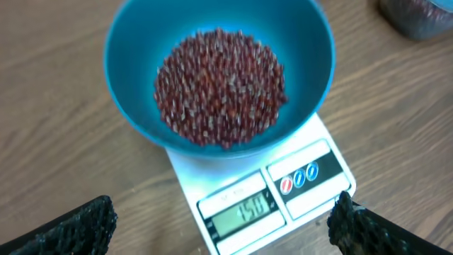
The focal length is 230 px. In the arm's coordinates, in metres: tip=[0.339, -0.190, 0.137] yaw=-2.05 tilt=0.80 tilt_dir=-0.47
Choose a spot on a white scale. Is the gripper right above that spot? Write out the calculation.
White scale: at (257, 195)
Where the gripper would land: (227, 209)
Offset right in the image ≈ 0.028 m
Offset up in the image ≈ 0.013 m
Image right, in the arm's axes = (cos(yaw), sin(yaw)) = (cos(-2.05), sin(-2.05)) = (-0.461, -0.887)
Image up, in the arm's axes = (-sin(yaw), cos(yaw)) = (0.887, -0.461)
Move = offset right × image right + offset up × image up = 0.028 × (-0.461, -0.887) + 0.013 × (0.887, -0.461) = (-0.001, -0.031) m
Target = tip + move = (0.339, -0.190) + (-0.001, -0.031) = (0.338, -0.221) m
Distance to move = √((-0.001)² + (-0.031)²) = 0.031 m
Lined up (within 0.02 m)? 0.031 ≥ 0.02, so no
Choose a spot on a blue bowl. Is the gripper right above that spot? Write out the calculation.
Blue bowl: at (285, 23)
Where the gripper would land: (227, 209)
Offset right in the image ≈ 0.052 m
Offset up in the image ≈ 0.159 m
Image right, in the arm's axes = (cos(yaw), sin(yaw)) = (cos(-2.05), sin(-2.05)) = (-0.461, -0.887)
Image up, in the arm's axes = (-sin(yaw), cos(yaw)) = (0.887, -0.461)
Move = offset right × image right + offset up × image up = 0.052 × (-0.461, -0.887) + 0.159 × (0.887, -0.461) = (0.117, -0.119) m
Target = tip + move = (0.339, -0.190) + (0.117, -0.119) = (0.456, -0.309) m
Distance to move = √(0.117² + (-0.119)²) = 0.167 m
Lined up (within 0.02 m)? 0.167 ≥ 0.02, so no
